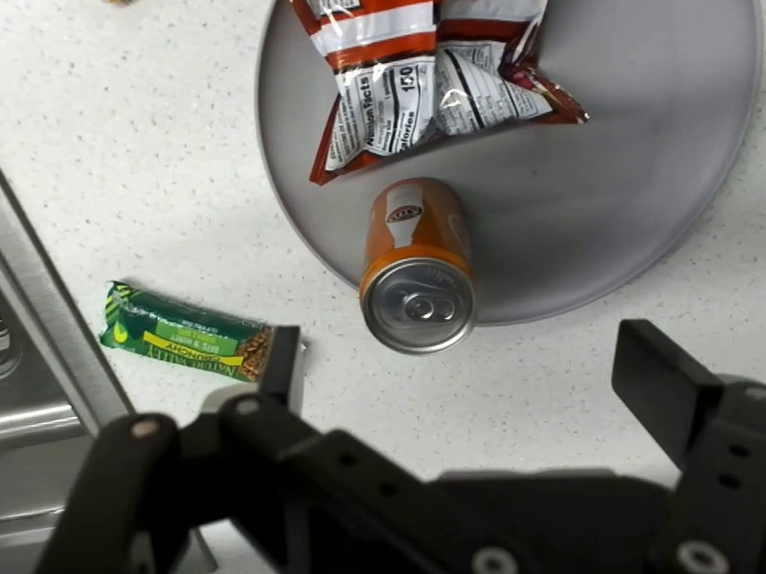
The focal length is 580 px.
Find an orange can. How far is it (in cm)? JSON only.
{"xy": [416, 292], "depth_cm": 26.7}
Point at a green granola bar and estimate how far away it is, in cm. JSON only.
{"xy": [164, 329], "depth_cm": 37.7}
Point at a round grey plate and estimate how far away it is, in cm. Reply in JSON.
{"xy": [586, 194], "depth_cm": 34.2}
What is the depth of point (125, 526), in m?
0.085
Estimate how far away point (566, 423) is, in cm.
42.5
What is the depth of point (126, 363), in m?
0.428
